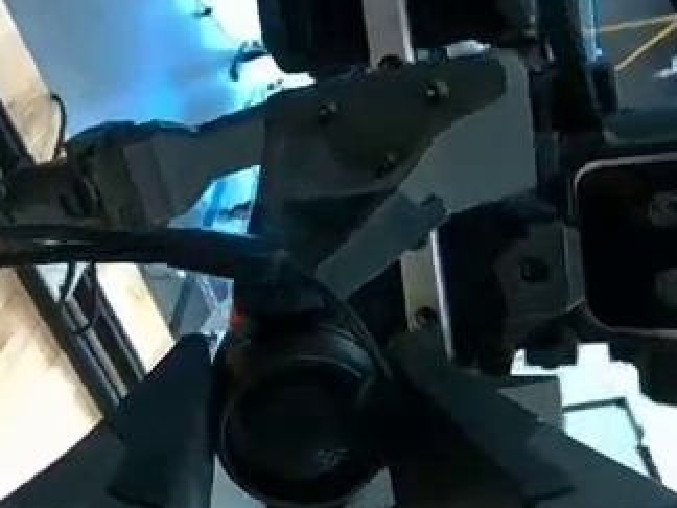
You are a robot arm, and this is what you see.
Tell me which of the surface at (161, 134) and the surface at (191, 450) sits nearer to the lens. surface at (191, 450)
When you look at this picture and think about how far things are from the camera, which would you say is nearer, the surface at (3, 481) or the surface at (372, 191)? surface at (372, 191)
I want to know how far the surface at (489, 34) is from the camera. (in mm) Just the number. 178
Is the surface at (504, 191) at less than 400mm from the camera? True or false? True.
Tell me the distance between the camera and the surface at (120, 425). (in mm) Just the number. 72
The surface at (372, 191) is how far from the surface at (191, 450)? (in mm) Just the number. 75
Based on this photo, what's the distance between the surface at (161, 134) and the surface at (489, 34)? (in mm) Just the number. 358
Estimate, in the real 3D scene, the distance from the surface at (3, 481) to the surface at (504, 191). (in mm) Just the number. 450
